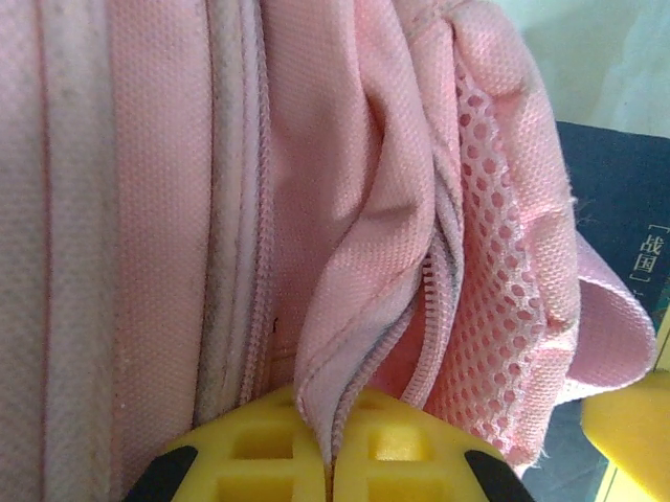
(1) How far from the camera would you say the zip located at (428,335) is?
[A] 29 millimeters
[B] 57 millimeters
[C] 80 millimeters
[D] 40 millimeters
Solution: C
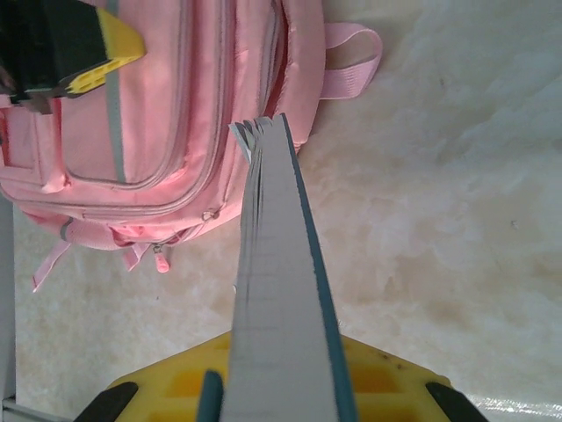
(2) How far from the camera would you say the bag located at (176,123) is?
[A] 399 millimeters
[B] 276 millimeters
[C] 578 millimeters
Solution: B
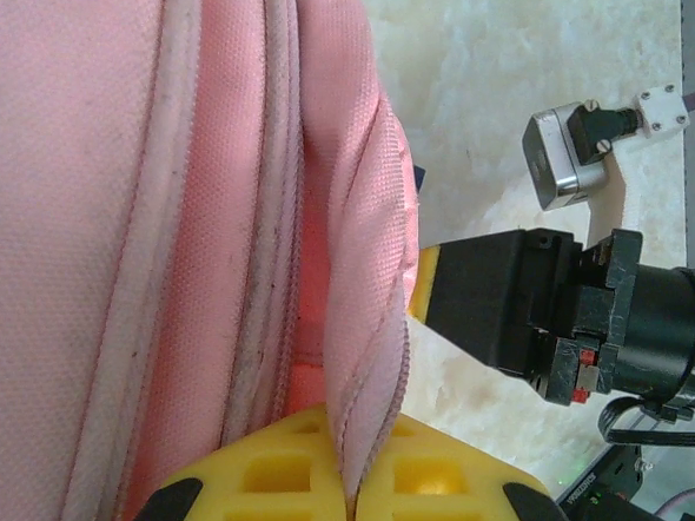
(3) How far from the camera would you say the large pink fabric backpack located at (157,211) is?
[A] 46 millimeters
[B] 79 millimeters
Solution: B
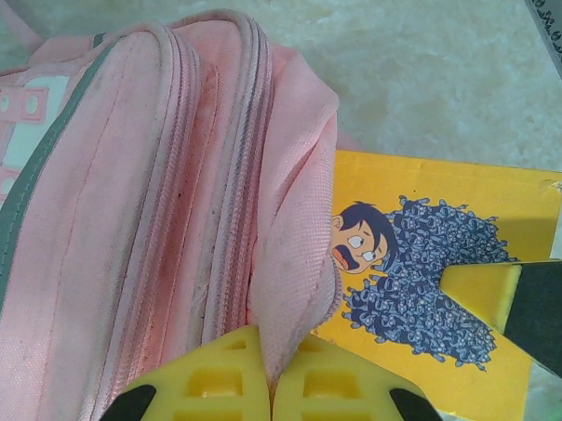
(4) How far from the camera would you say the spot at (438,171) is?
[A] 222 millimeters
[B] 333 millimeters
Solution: A
